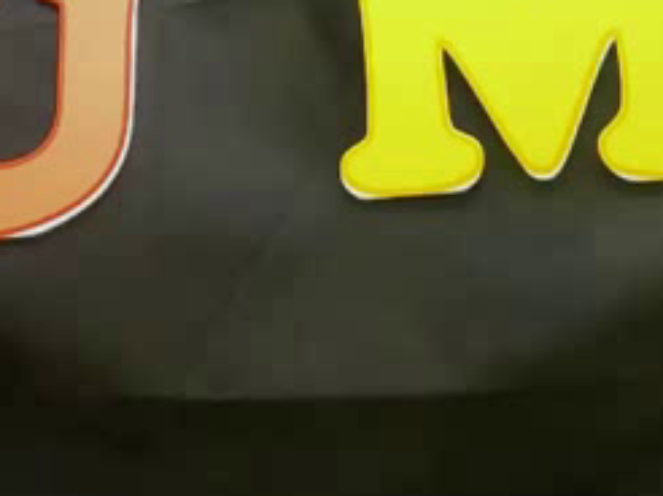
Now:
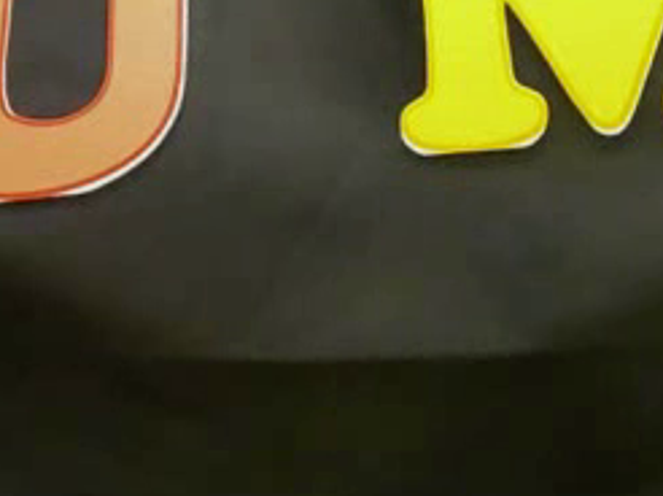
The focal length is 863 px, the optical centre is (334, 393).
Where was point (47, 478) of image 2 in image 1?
out of view
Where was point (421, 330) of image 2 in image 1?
[357, 370]
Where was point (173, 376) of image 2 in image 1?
[118, 414]
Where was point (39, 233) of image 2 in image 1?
out of view
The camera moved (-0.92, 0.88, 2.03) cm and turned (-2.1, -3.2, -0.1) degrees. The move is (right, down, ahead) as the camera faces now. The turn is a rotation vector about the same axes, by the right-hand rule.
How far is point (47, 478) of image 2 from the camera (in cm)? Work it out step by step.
Same point in image 1: out of view, so can't triangulate
Depth by eye ≈ 69.0 cm
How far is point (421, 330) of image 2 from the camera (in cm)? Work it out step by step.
Same point in image 1: (357, 370)
Lens distortion: too large to triangulate
Depth by eye ≈ 60.8 cm
